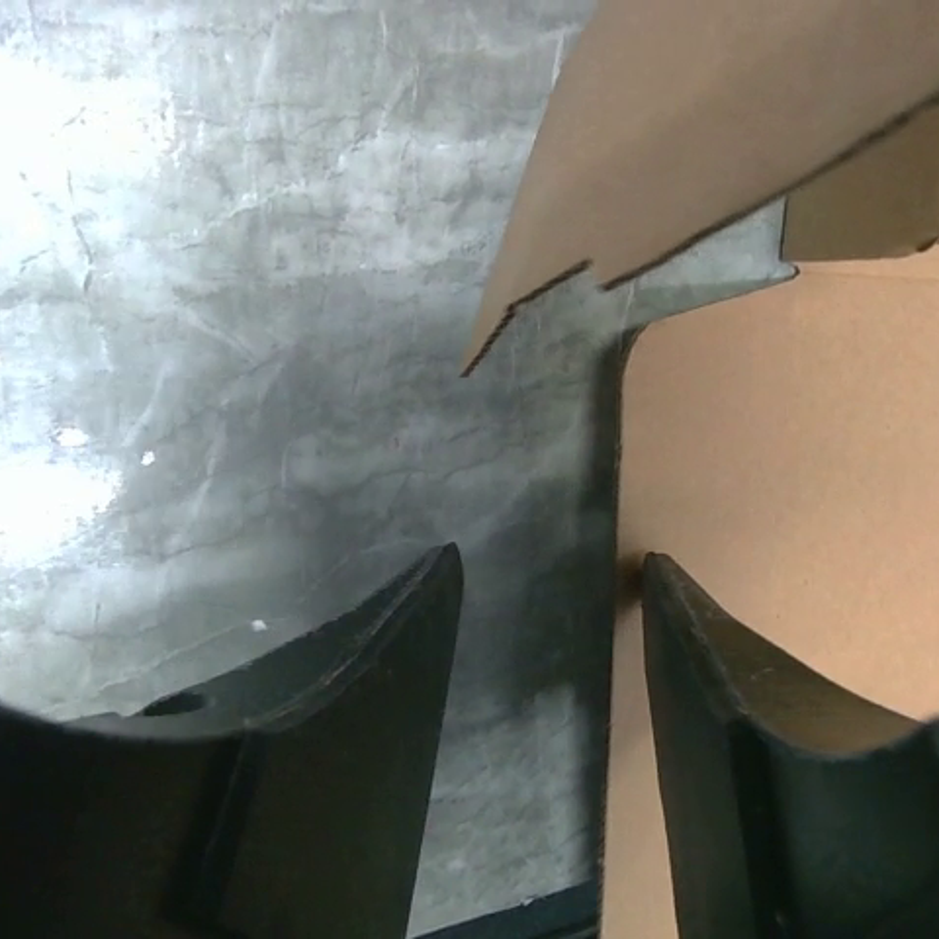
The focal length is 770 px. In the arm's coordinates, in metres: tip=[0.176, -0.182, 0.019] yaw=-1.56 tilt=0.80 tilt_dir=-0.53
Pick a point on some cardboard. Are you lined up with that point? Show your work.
Cardboard: pixel (926, 464)
Spot straight below the gripper: (524, 548)
Offset right in the picture ≈ 0.101 m
Offset up in the picture ≈ 0.013 m
Picture right, in the arm's axes = (cos(yaw), sin(yaw)) = (cos(-1.56), sin(-1.56)) = (0.011, -1.000)
Picture up, in the arm's axes = (-sin(yaw), cos(yaw)) = (1.000, 0.011)
Move = offset right * picture right + offset up * picture up = 0.101 * (0.011, -1.000) + 0.013 * (1.000, 0.011) = (0.014, -0.101) m
Goal = tip + move = (0.176, -0.182) + (0.014, -0.101) = (0.190, -0.283) m
Distance to move = sqrt(0.014^2 + (-0.101)^2) = 0.102 m
Lined up (within 0.02 m)? 0.102 >= 0.02, so no
